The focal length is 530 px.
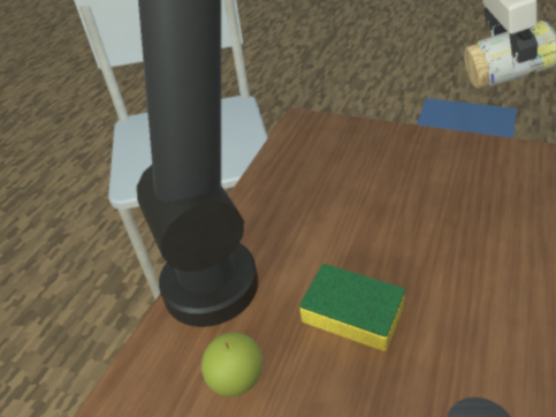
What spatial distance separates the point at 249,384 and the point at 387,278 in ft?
0.745

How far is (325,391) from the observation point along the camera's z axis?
0.582m

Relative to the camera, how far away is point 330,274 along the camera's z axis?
2.144ft

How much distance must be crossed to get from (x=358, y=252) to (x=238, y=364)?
0.243 meters

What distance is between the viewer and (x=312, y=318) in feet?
2.071

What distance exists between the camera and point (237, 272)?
673mm

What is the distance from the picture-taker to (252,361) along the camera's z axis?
564 mm

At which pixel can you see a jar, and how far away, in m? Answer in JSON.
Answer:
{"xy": [500, 60], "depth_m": 0.674}

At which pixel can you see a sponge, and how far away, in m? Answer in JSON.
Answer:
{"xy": [353, 305], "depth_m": 0.616}

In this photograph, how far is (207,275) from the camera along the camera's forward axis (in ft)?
2.082

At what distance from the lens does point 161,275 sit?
68.3 centimetres

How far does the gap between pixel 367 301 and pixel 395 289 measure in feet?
0.121

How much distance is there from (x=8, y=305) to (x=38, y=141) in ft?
3.165

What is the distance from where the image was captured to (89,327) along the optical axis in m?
1.668

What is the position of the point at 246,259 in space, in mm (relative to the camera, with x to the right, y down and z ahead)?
(-39, 65, 687)

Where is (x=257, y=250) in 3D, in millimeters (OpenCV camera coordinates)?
(-28, 58, 744)
